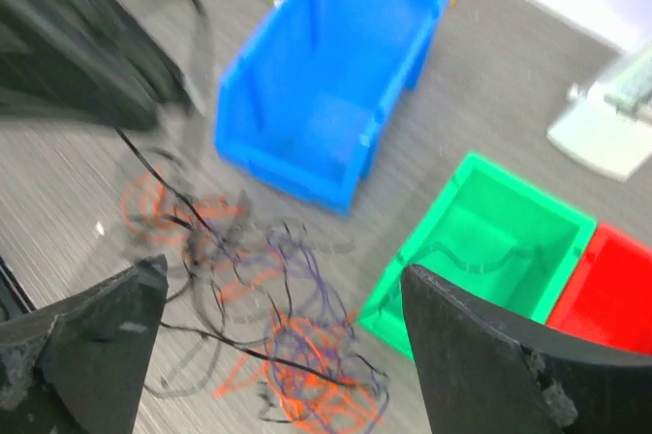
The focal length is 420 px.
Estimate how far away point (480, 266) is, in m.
0.42
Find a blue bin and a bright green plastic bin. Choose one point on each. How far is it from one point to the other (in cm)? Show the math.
Blue bin: pixel (326, 65), depth ~ 52.2 cm
Bright green plastic bin: pixel (500, 237), depth ~ 42.6 cm
Gap across the image ~ 27.2 cm
Depth gap = 52.2 - 42.6 = 9.6 cm
Distance = sqrt(gap across the image**2 + depth gap**2) = sqrt(27.2**2 + 9.6**2) = 28.8 cm
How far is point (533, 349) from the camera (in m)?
0.07
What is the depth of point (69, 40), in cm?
9.7
